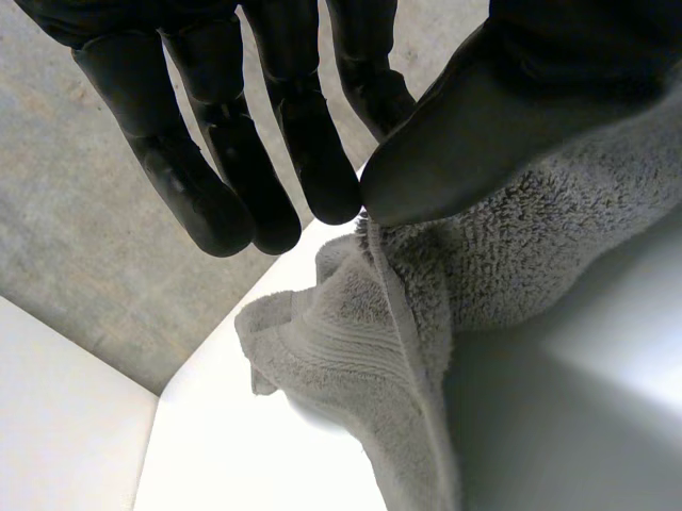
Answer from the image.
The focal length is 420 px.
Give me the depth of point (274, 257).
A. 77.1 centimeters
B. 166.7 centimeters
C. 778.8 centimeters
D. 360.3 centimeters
A. 77.1 centimeters
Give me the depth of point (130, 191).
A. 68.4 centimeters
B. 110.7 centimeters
A. 68.4 centimeters
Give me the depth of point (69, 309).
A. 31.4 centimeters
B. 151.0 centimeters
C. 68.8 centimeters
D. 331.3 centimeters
C. 68.8 centimeters
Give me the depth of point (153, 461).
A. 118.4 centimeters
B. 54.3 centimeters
B. 54.3 centimeters
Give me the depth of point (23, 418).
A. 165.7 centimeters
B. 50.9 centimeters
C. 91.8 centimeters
B. 50.9 centimeters
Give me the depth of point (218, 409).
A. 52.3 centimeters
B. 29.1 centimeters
A. 52.3 centimeters
